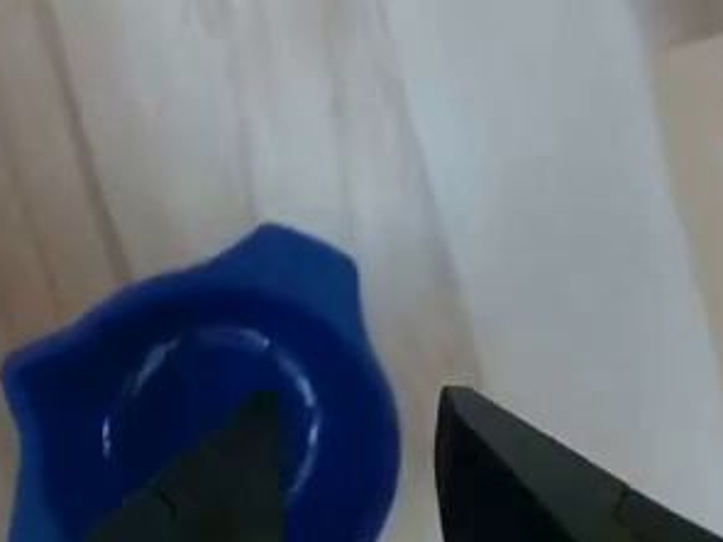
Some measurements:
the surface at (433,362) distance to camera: 14.2 centimetres
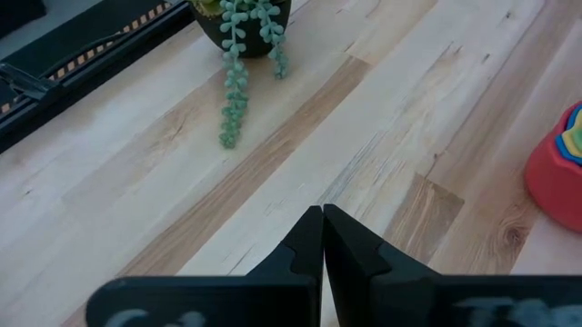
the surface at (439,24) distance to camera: 32.0 centimetres
